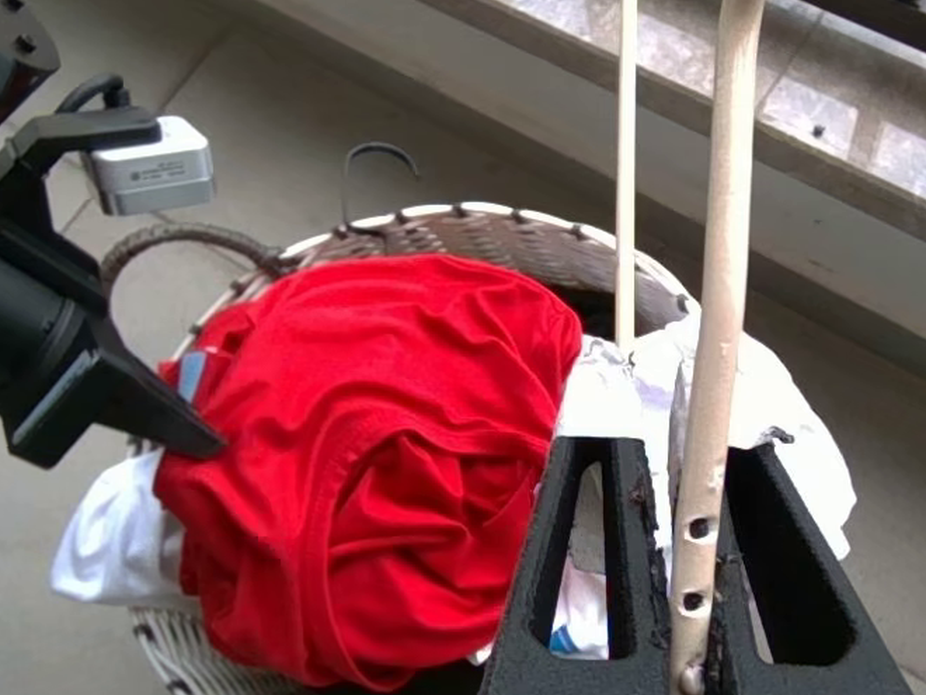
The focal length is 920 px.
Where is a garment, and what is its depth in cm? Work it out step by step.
Pixel: (382, 386)
Endpoints: (292, 675), (412, 255)
Size in the image = sqrt((412 - 292)^2 + (675 - 255)^2) = 437 px
Physical size: about 22.7 cm
Depth = focal length * physical size / size in the image = 920 * 22.7 / 437 = 47.8 cm
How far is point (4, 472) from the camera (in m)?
0.93
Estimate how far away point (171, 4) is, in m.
1.07
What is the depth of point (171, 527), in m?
0.52
